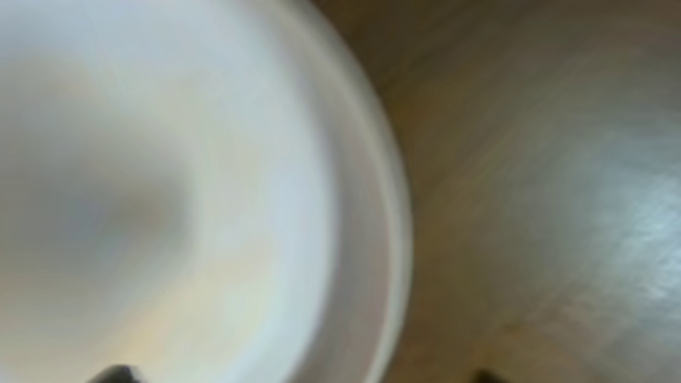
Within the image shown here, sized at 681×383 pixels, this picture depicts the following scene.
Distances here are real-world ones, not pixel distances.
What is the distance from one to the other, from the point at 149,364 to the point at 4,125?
0.274 ft

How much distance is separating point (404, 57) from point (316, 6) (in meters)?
0.030

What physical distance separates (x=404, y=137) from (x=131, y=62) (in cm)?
8.2

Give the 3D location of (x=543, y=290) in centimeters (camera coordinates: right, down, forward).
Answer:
(6.5, 3.2, 18.4)

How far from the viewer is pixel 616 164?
7.00 inches

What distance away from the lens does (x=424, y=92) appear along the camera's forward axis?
17.0 centimetres

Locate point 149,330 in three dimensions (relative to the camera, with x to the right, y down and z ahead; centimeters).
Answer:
(-5.9, 4.3, 16.9)

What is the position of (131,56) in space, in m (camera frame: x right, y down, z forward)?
(-0.058, -0.037, 0.150)

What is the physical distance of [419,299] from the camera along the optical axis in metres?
0.181

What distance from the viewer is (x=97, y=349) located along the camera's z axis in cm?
16.9

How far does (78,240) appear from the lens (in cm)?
16.8

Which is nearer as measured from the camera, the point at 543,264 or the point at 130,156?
the point at 130,156

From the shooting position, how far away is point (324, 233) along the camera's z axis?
0.569 feet

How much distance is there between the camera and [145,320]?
0.169 m

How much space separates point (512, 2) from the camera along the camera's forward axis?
167mm

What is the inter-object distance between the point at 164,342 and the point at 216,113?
73 mm

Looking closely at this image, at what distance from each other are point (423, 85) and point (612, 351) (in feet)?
0.354

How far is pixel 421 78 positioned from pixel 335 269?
6.4 cm

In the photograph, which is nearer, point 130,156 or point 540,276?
point 130,156

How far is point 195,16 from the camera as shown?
5.92 inches
